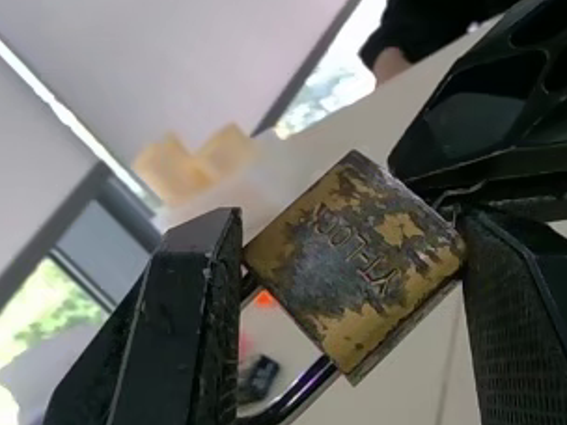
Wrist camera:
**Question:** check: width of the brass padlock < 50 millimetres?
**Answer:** yes

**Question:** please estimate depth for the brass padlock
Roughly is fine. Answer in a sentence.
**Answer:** Relative to the camera, the brass padlock sits at a depth of 103 millimetres.

